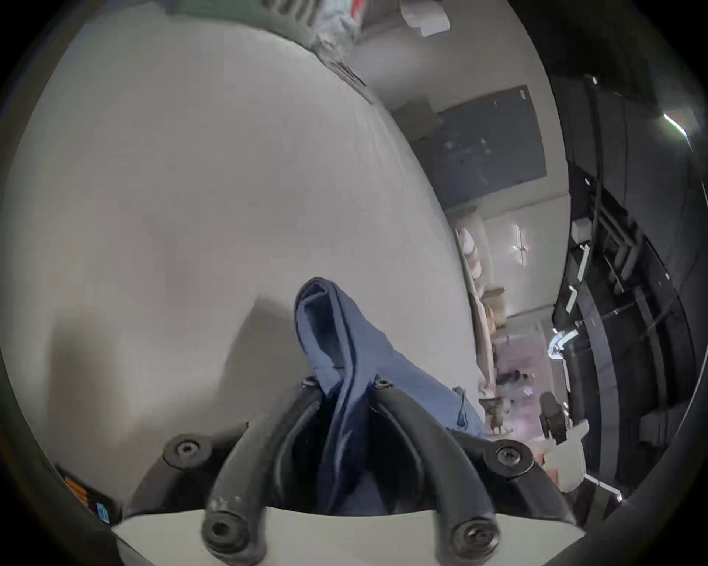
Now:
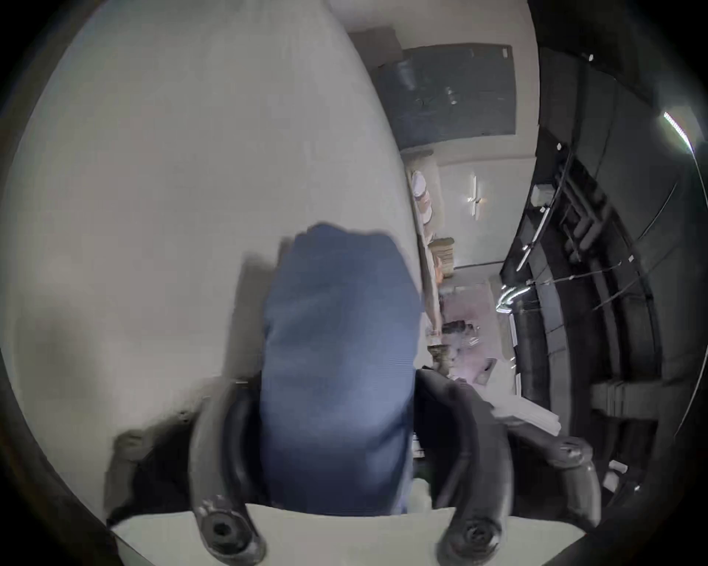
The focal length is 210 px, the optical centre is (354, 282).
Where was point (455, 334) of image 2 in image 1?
[508, 384]
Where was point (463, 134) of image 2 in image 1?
[501, 188]
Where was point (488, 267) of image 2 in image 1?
[539, 312]
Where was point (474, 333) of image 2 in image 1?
[528, 382]
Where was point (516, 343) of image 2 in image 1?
[569, 388]
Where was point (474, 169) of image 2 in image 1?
[515, 217]
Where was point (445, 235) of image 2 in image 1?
[495, 286]
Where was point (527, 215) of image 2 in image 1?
[571, 254]
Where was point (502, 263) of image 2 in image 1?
[553, 306]
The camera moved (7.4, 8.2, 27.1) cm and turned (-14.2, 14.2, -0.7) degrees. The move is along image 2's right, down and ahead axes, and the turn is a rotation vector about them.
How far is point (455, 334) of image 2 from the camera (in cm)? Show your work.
Match in image 1: (508, 384)
Lens distortion: too large to triangulate
Depth by eye ≈ 633.3 cm
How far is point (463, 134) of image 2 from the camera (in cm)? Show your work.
Match in image 1: (501, 188)
Lens distortion: too large to triangulate
Depth by eye ≈ 224.9 cm
